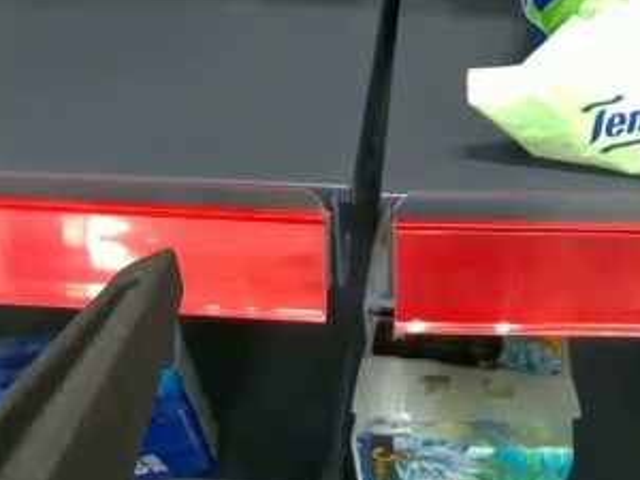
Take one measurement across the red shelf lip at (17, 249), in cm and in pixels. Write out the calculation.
True span ≈ 3.9 cm
Opposite edges: (15, 303), (19, 198)
Apparent span = √((19 - 15)² + (303 - 198)²) = 105 px
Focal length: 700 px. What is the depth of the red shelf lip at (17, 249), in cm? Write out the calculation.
Distance from the camera = focal length · true span / apparent span = 700 · 3.9 / 105 = 26.0 cm
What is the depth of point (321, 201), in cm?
23.7
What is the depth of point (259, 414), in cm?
65.9
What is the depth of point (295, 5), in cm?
31.9
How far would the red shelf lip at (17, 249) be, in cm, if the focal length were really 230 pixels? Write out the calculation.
Distance from the camera = focal length · true span / apparent span = 230 · 3.9 / 105 = 8.5 cm
